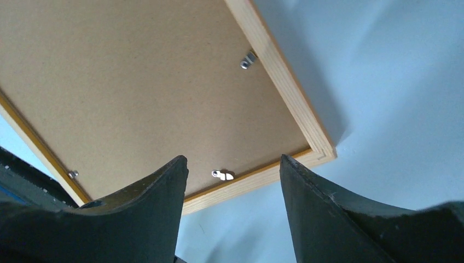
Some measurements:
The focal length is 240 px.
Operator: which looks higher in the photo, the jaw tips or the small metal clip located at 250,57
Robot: the small metal clip located at 250,57
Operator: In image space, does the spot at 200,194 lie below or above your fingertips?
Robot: below
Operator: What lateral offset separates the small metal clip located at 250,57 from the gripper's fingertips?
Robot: 1.4 cm right
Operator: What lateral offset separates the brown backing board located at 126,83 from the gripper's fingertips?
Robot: 10.9 cm left
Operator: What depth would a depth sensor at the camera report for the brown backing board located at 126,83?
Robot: 23.9 cm
